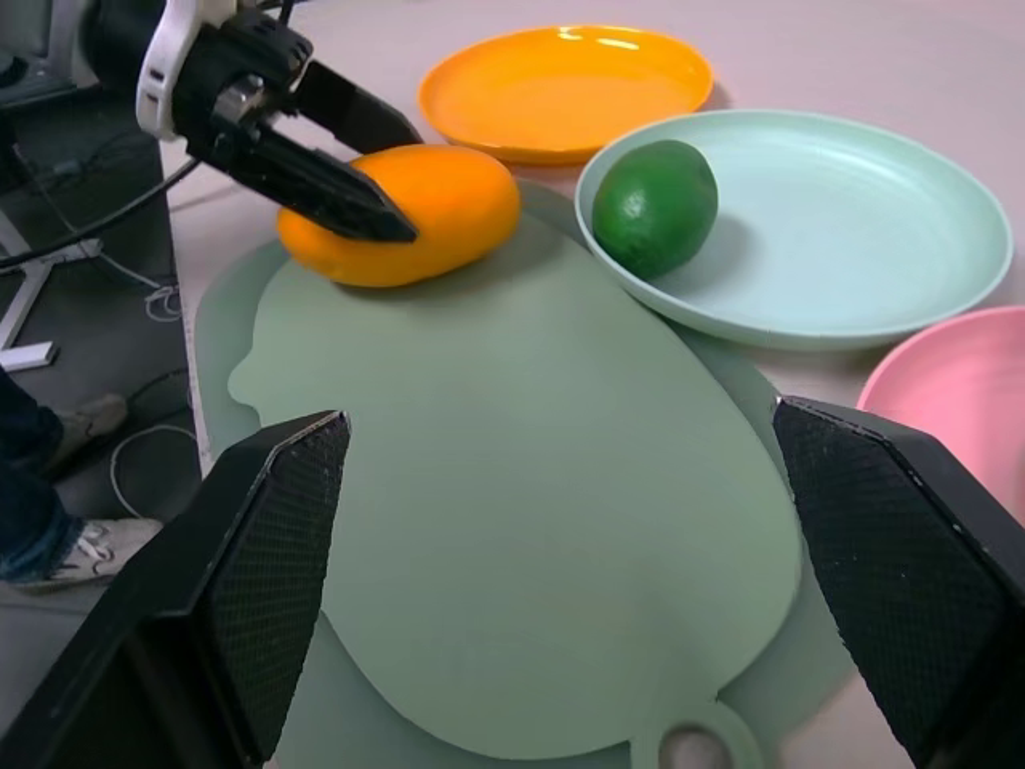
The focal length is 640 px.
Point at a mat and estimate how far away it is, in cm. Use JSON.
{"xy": [529, 545], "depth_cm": 21.1}
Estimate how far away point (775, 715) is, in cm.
16.8
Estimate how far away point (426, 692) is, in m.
0.18
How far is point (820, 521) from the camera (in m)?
0.09
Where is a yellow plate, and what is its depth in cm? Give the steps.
Position in the image: (564, 90)
Edges: (418, 96), (710, 96)
Size in pixels = 710 - 418 = 292 px
Physical size ≈ 19.9 cm
Distance = focal length · physical size / size in pixels = 640 · 19.9 / 292 = 43.6 cm
